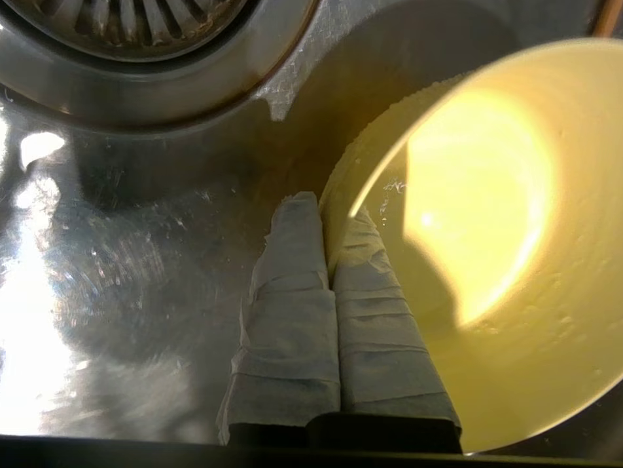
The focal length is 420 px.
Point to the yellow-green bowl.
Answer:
(520, 241)

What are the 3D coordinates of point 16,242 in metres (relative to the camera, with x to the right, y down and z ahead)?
(-0.095, 0.003, 0.128)

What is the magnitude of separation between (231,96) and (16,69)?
66mm

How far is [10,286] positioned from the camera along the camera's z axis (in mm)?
131

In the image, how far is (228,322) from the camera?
0.187m

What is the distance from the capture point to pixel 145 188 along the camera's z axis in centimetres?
14.3

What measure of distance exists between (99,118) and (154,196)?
0.031 metres

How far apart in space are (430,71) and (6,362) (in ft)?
0.642

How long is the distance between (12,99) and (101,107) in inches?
0.97

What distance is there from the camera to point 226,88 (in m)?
0.146

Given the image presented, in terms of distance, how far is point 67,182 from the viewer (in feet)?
0.425

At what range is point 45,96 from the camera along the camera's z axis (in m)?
0.122

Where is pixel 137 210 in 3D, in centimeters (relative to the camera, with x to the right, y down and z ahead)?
(-6.2, -0.8, 14.5)

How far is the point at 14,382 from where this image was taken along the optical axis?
149 millimetres

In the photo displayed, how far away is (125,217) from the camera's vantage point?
145 millimetres
